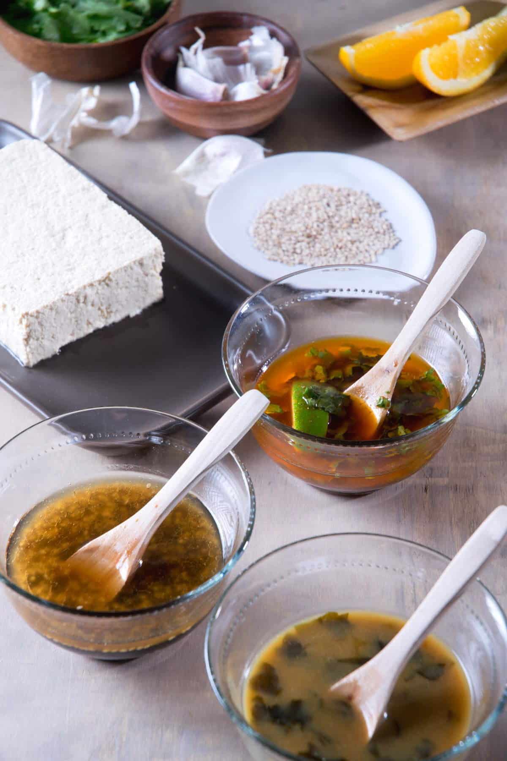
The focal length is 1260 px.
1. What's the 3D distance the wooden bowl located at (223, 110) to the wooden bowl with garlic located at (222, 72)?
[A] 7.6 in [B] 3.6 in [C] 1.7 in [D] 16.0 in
[C]
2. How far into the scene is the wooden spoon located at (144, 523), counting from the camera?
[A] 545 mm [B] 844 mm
[A]
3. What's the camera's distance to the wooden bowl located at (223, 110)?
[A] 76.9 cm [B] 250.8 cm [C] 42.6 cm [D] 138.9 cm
[A]
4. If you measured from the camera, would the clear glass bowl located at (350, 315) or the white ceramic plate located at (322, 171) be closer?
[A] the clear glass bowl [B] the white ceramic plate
[A]
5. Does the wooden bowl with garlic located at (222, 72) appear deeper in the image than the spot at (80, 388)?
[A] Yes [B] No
[A]
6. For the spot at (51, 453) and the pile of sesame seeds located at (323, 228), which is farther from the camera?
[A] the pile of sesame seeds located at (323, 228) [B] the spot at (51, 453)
[A]
